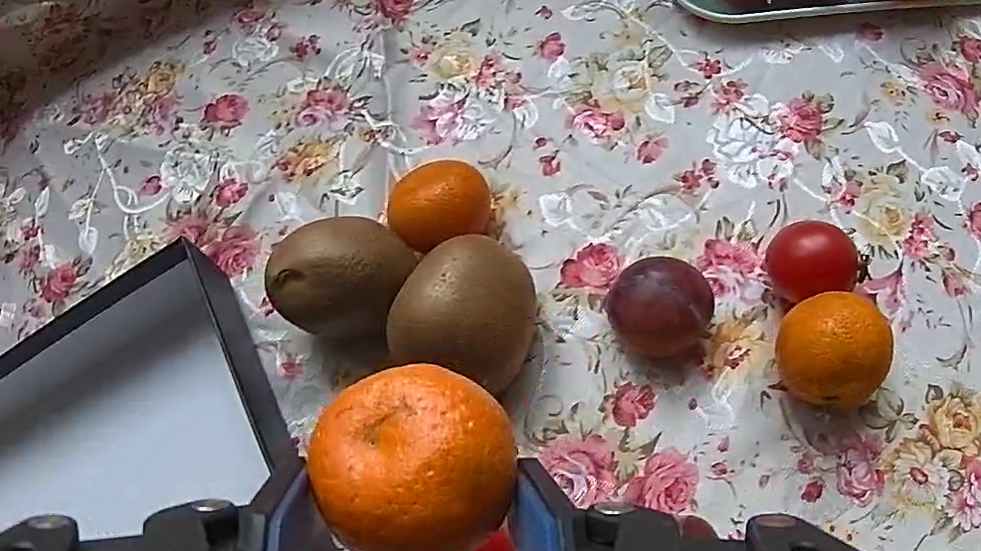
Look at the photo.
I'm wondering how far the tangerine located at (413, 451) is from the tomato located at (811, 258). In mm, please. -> 180 mm
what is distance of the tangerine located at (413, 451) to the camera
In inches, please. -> 4 in
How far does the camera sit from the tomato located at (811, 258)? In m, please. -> 0.23 m
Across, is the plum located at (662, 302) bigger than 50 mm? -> no
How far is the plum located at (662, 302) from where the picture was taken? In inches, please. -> 9 in
